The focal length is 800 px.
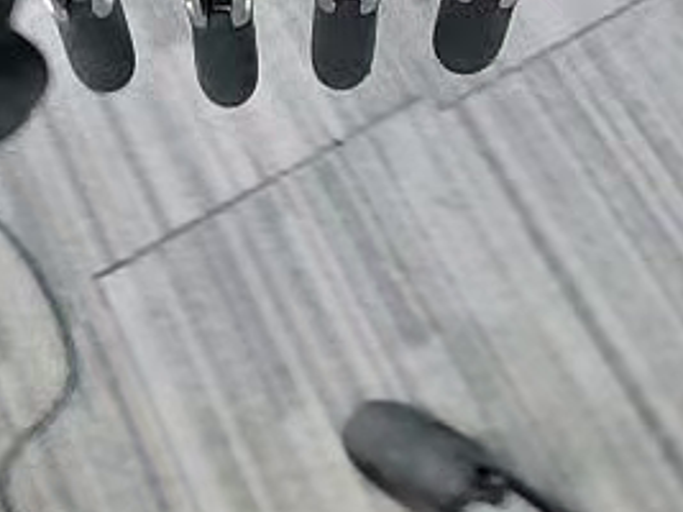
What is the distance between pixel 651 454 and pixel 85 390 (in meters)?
0.40

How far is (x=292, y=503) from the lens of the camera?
1.911ft

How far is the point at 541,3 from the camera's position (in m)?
0.65

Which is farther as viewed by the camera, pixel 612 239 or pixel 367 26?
pixel 612 239

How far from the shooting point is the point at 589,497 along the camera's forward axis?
0.57 metres

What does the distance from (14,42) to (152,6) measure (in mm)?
681

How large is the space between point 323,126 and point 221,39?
486 mm

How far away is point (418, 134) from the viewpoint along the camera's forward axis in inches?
25.14

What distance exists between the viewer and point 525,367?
0.59 meters

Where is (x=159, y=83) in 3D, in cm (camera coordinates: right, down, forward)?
(-15.6, -14.9, 67.8)

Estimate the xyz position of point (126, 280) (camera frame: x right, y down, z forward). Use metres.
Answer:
(-0.175, 0.020, 0.638)

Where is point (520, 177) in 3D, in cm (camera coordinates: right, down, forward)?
(12.6, -5.7, 62.1)

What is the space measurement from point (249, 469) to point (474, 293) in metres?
0.21

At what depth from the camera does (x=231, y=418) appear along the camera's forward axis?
602 mm

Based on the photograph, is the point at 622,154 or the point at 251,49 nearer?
the point at 251,49

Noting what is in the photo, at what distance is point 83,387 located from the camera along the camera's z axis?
0.62m

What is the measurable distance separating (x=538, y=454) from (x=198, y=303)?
0.27 meters

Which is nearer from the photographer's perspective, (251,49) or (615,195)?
(251,49)

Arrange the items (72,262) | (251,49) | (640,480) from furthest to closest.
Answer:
(72,262)
(640,480)
(251,49)

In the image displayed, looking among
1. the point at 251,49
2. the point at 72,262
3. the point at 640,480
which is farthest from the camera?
the point at 72,262

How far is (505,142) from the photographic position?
2.065 feet

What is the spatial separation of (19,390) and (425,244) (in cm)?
34.4

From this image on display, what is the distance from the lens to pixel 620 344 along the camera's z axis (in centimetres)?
58.8
